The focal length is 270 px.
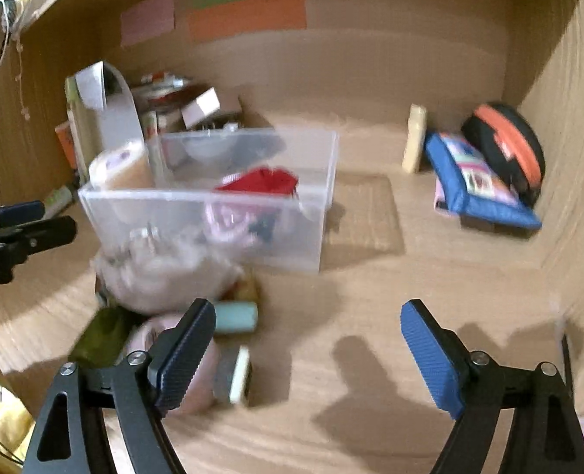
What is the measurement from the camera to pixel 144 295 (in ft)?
0.48

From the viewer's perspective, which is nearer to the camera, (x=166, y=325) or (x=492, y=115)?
(x=166, y=325)

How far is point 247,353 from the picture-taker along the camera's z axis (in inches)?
5.76

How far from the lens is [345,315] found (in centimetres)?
19.2

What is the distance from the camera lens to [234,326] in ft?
0.56

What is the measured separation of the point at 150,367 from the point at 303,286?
16.0 cm

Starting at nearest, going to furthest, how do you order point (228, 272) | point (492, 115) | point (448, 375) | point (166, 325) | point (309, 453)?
point (448, 375), point (309, 453), point (166, 325), point (228, 272), point (492, 115)

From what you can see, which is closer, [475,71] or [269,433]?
[269,433]

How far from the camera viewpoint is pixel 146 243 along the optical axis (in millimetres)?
160

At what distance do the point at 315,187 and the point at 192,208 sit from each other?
0.596 ft

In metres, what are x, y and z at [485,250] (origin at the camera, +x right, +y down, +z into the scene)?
(0.204, 0.015, 0.232)

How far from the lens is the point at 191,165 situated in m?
0.36

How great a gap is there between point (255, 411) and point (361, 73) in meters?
0.42

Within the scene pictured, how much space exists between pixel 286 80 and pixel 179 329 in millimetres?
403

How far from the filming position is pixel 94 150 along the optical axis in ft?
1.22

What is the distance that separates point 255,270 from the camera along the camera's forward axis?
233mm

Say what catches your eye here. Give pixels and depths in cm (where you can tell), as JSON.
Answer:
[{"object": "crumpled clear bag", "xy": [159, 270]}, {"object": "blue pouch", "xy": [476, 183], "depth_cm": 22.7}, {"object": "black-orange case", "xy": [511, 148], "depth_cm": 20.3}, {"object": "small grey-and-cream block", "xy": [233, 374], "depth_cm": 13.5}, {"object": "cream bottle", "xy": [415, 140], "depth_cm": 33.0}, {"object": "clear plastic bin", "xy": [328, 170]}]

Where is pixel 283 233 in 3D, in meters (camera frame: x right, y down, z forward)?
(-0.007, -0.002, 0.203)
